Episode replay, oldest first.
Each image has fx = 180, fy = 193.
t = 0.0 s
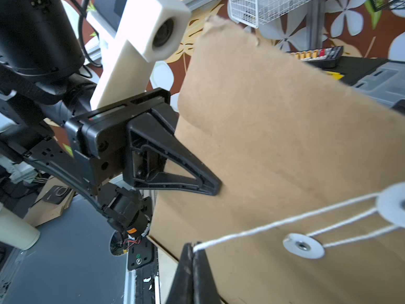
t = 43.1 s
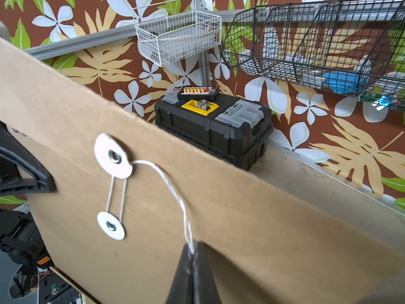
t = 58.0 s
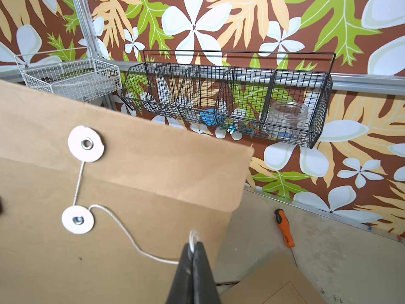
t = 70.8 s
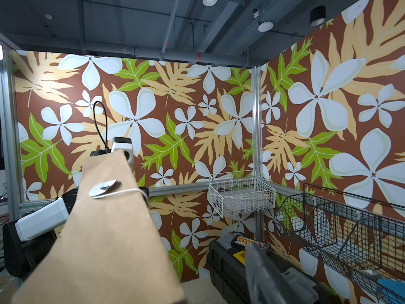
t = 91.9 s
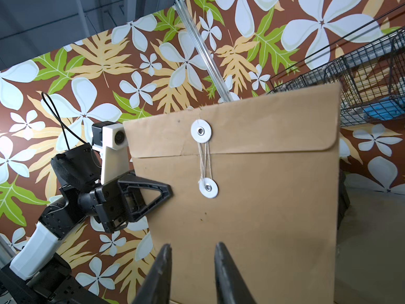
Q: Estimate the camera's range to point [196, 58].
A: Maybe 86 cm.
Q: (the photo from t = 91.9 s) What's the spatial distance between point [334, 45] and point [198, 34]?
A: Looks like 57 cm.
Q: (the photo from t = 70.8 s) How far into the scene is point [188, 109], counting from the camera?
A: It's roughly 81 cm from the lens.
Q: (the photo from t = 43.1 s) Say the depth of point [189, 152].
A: Close to 7 cm.
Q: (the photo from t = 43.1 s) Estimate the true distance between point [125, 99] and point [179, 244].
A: Approximately 70 cm.
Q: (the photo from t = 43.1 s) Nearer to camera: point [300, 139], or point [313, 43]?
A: Point [313, 43] sits closer.
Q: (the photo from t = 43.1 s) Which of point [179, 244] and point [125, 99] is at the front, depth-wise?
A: Point [179, 244] is the nearer one.
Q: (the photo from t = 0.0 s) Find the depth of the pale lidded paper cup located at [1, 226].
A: Somewhere near 52 cm.
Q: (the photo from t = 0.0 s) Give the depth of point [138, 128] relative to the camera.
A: Looks like 12 cm.
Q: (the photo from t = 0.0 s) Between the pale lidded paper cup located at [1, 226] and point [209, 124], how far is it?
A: Just about 80 cm.
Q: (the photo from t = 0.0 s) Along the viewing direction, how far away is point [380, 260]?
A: About 10 cm from the camera.
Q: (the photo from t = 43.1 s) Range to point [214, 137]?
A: I'd say 52 cm.
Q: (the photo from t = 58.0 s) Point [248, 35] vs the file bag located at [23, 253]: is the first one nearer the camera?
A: No
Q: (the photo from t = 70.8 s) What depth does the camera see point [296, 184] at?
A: Approximately 74 cm.
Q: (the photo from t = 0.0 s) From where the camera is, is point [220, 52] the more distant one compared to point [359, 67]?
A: No
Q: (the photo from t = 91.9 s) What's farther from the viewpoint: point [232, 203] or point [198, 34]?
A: The farther one is point [198, 34].
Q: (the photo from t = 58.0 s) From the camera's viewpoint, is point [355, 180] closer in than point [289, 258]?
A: No
